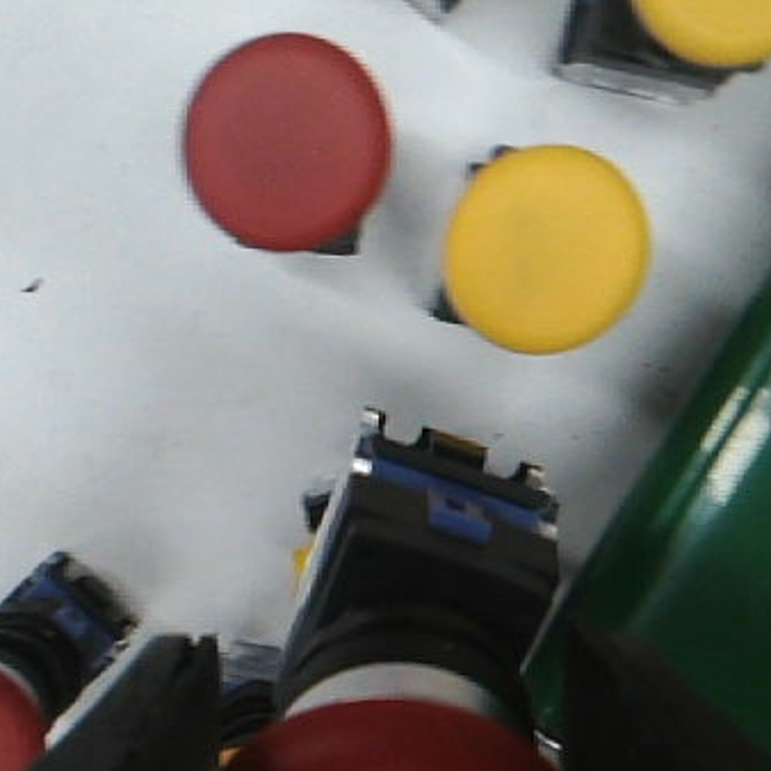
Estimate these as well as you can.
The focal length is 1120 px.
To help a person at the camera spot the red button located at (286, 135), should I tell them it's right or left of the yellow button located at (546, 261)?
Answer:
Left
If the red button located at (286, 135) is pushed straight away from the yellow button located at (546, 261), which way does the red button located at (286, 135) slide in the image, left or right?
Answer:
Left
